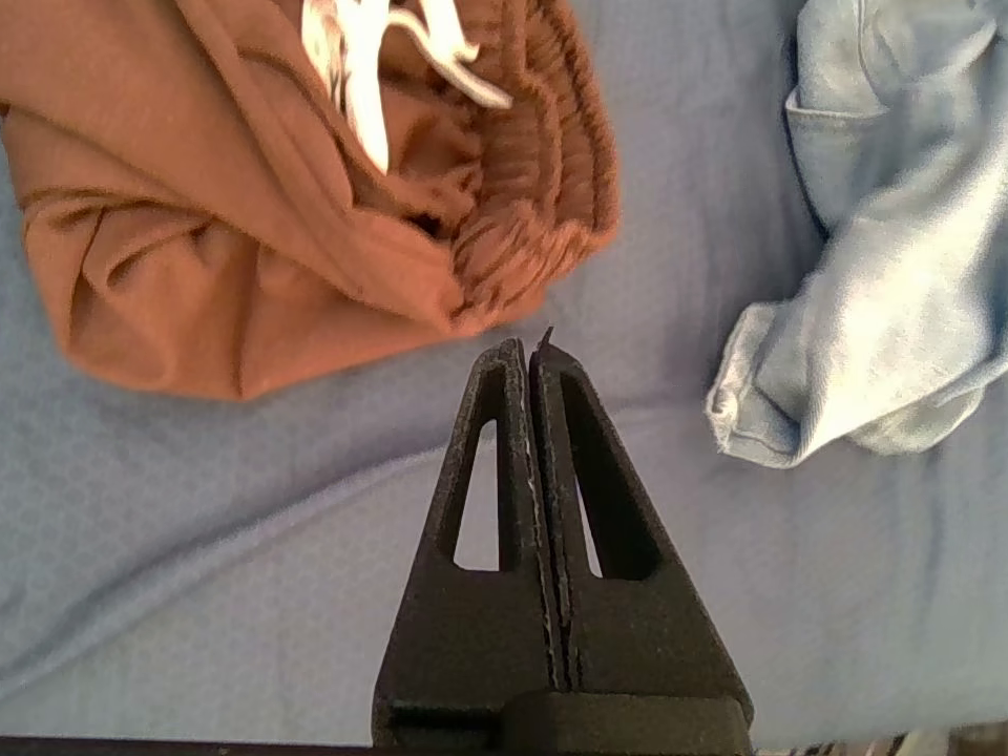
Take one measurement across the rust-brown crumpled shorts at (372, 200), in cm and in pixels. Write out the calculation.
Actual size ≈ 21.4 cm
Endpoints: (17, 200), (618, 200)
Size in pixels = 618 - 17 = 601 px
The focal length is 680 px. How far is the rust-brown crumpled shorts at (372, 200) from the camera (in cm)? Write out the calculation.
Distance from the camera = focal length · actual size / size in pixels = 680 · 21.4 / 601 = 24.2 cm
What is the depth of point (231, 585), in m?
0.276
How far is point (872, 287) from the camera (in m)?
0.311
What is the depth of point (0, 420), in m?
0.245
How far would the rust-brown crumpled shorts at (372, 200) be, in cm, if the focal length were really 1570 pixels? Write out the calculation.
Distance from the camera = focal length · actual size / size in pixels = 1570 · 21.4 / 601 = 55.9 cm
